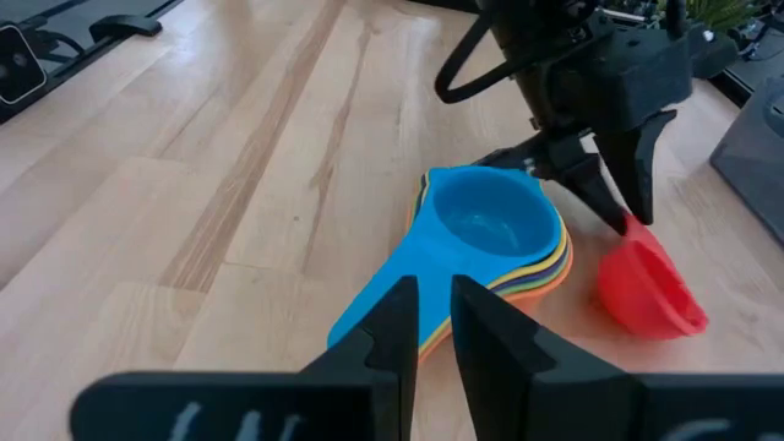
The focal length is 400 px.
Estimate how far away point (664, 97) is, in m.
0.21
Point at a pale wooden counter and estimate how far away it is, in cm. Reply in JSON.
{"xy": [184, 184], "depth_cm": 25.9}
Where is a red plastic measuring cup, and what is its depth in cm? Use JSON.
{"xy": [648, 294], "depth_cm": 20.9}
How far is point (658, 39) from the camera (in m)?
0.20
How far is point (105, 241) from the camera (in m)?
0.22
